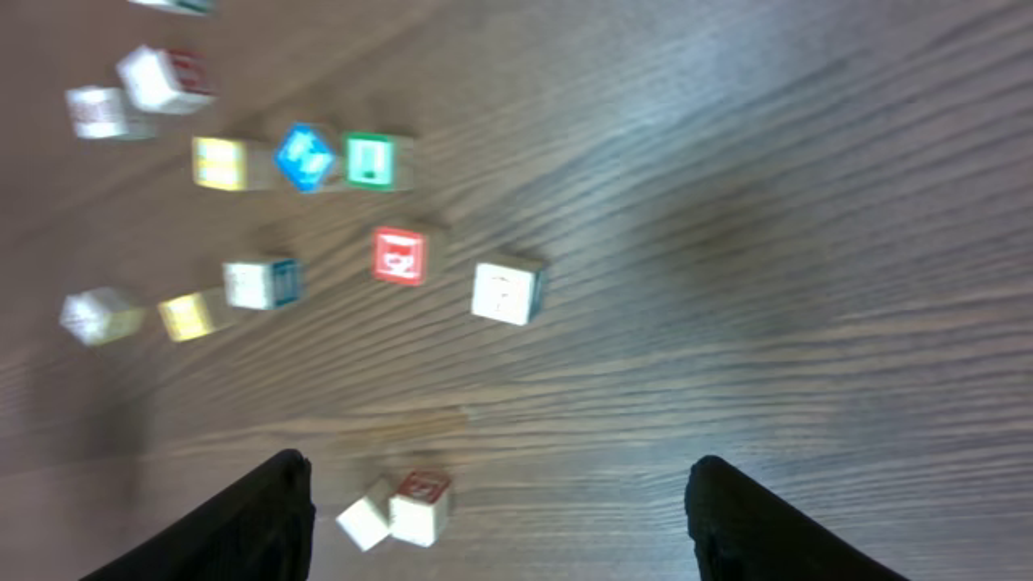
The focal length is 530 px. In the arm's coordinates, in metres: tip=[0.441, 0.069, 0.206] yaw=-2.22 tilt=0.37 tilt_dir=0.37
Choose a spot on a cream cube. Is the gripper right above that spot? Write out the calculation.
Cream cube: at (102, 317)
Spot straight below the gripper: (632, 267)
Offset right in the image ≈ -0.389 m
Offset up in the image ≈ -0.061 m
Image right, in the arm's axes = (cos(yaw), sin(yaw)) = (cos(-2.22), sin(-2.22)) = (-0.605, -0.797)
Image up, in the arm's axes = (-sin(yaw), cos(yaw)) = (0.797, -0.605)
Move = offset right × image right + offset up × image up = -0.389 × (-0.605, -0.797) + (-0.061) × (0.797, -0.605) = (0.187, 0.347) m
New position = tip + move = (0.441, 0.069) + (0.187, 0.347) = (0.628, 0.416) m
Distance to move = √(0.187² + 0.347²) = 0.394 m
Lined up (within 0.02 m)? 0.394 ≥ 0.02, so no
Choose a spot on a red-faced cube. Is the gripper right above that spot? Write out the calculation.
Red-faced cube: at (422, 501)
Spot straight below the gripper: (632, 267)
Offset right in the image ≈ -0.121 m
Offset up in the image ≈ -0.158 m
Image right, in the arm's axes = (cos(yaw), sin(yaw)) = (cos(-2.22), sin(-2.22)) = (-0.605, -0.797)
Image up, in the arm's axes = (-sin(yaw), cos(yaw)) = (0.797, -0.605)
Move = offset right × image right + offset up × image up = -0.121 × (-0.605, -0.797) + (-0.158) × (0.797, -0.605) = (-0.053, 0.192) m
New position = tip + move = (0.441, 0.069) + (-0.053, 0.192) = (0.388, 0.261) m
Distance to move = √((-0.053)² + 0.192²) = 0.199 m
Lined up (within 0.02 m)? 0.199 ≥ 0.02, so no
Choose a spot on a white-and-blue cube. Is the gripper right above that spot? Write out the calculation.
White-and-blue cube: at (263, 280)
Spot straight below the gripper: (632, 267)
Offset right in the image ≈ -0.227 m
Offset up in the image ≈ -0.019 m
Image right, in the arm's axes = (cos(yaw), sin(yaw)) = (cos(-2.22), sin(-2.22)) = (-0.605, -0.797)
Image up, in the arm's axes = (-sin(yaw), cos(yaw)) = (0.797, -0.605)
Move = offset right × image right + offset up × image up = -0.227 × (-0.605, -0.797) + (-0.019) × (0.797, -0.605) = (0.122, 0.192) m
New position = tip + move = (0.441, 0.069) + (0.122, 0.192) = (0.563, 0.261) m
Distance to move = √(0.122² + 0.192²) = 0.227 m
Lined up (within 0.02 m)? 0.227 ≥ 0.02, so no
